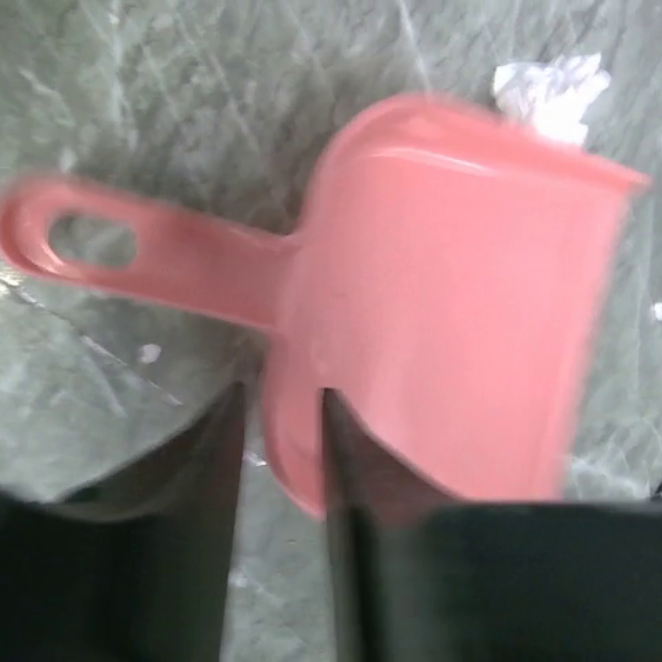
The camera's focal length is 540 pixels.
Prompt: From the camera's perspective, is 'to the right of the looped dustpan handle at (199, 262)' a wrong description of where the pink dustpan at (435, 288) is?
Response: no

Prompt: Suppose a robot labels objects in order along a horizontal pass, and the looped dustpan handle at (199, 262) gets an earlier label than the pink dustpan at (435, 288). Did it start at the right or left?
Response: left

